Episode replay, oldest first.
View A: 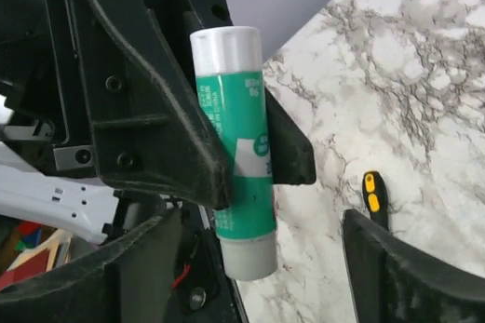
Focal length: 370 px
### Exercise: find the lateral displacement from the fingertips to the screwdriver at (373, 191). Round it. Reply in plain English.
For the screwdriver at (373, 191): 4 in to the right.

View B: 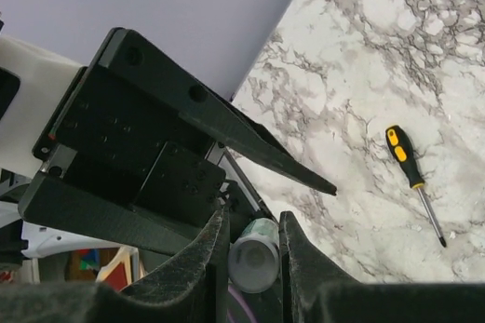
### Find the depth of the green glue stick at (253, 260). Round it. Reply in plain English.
About 5 in.

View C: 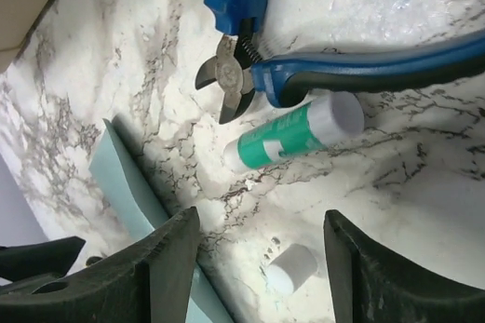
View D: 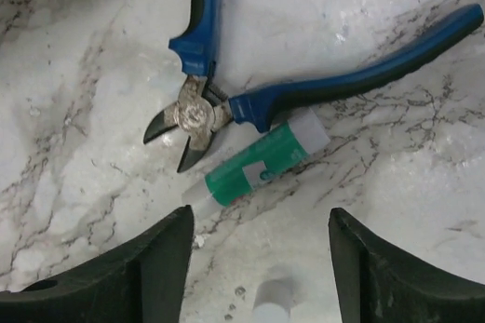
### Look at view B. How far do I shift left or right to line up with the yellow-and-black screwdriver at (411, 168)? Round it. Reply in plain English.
Maybe 7 in to the right.

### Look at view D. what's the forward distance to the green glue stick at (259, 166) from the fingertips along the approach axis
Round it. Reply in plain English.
1 in ahead.

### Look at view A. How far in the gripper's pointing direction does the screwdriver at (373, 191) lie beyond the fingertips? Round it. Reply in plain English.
The screwdriver at (373, 191) is 6 in ahead.

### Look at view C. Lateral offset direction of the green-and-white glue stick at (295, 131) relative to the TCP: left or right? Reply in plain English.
Easy: right.

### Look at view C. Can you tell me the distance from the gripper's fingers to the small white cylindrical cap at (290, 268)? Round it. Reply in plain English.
Looks like 2 in.

